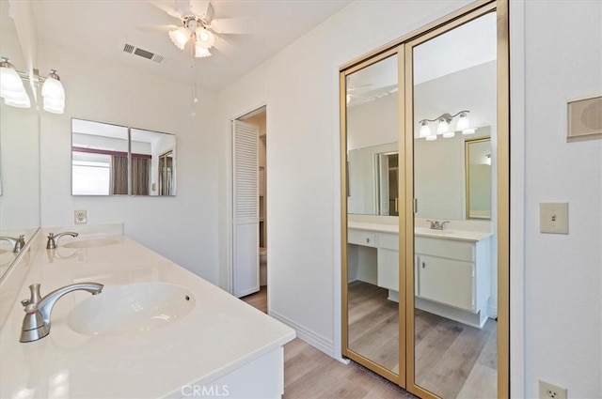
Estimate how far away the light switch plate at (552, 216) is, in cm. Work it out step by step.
Edges: (554, 202), (554, 234)
Real size ≈ 12.9 cm
Size in the image = 234 − 202 = 32 px
Focal length ≈ 250 px
Depth = focal length × real size ÷ size in the image = 250 × 12.9 ÷ 32 = 100.8 cm
